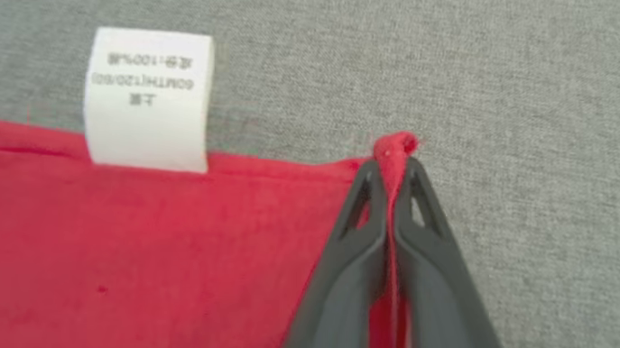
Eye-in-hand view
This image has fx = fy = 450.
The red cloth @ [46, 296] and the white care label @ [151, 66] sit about 0.06 metres from each other.
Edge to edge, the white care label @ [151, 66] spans 0.03 metres.
